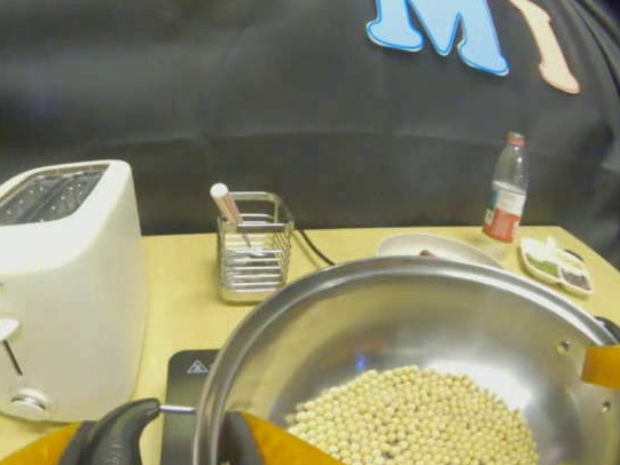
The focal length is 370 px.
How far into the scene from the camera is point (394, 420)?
20.4cm

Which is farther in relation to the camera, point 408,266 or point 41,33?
point 41,33

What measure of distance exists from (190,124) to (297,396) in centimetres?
41.9

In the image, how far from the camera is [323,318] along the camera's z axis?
229 mm

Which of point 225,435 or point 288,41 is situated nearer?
point 225,435

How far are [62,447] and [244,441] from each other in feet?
0.214

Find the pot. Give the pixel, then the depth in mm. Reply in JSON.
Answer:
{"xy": [417, 383], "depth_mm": 241}

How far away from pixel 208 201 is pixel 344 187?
22.7cm

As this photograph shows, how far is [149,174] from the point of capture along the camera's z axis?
1.565 feet

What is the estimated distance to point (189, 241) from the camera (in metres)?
0.535

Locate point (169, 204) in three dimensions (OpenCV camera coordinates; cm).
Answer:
(-20.5, -4.9, 51.0)

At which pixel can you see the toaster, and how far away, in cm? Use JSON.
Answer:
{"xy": [39, 291], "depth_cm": 14.8}

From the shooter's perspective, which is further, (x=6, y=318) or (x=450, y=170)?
(x=450, y=170)

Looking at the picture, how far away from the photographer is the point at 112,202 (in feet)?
0.759

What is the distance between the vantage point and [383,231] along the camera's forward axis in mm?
642

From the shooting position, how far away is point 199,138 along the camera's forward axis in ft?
1.593

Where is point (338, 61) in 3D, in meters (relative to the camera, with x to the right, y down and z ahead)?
(0.072, -0.296, 0.522)

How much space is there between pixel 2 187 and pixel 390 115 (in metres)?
0.564

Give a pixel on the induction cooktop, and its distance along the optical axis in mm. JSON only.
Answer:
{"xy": [179, 383], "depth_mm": 226}

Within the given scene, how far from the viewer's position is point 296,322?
0.699 ft
